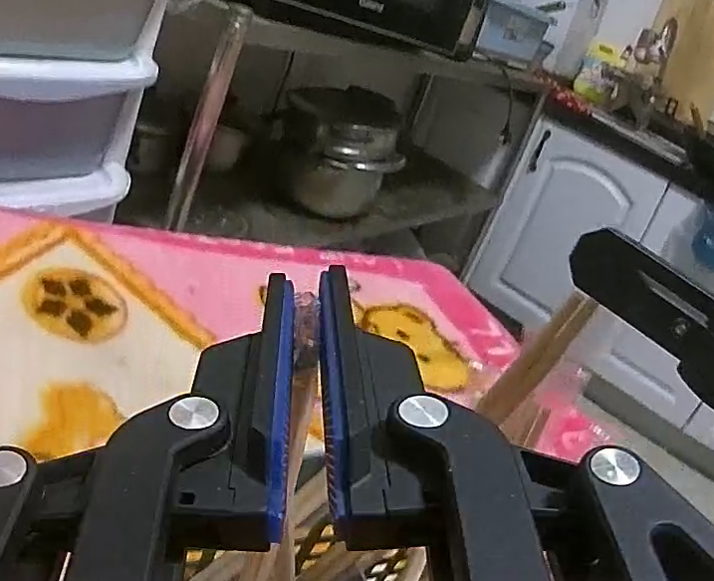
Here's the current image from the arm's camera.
the spot at [404, 59] depth (from camera): 98.1 centimeters.
the spot at [154, 32] range from camera: 68.5 centimeters.
camera range to the spot at [299, 143]: 109.5 centimeters.
measured depth of the spot at [228, 461]: 7.9 centimeters.
farther target (the spot at [46, 544], the spot at [601, 155]): The spot at [601, 155].
the spot at [470, 159] depth estimate: 180.9 centimeters.
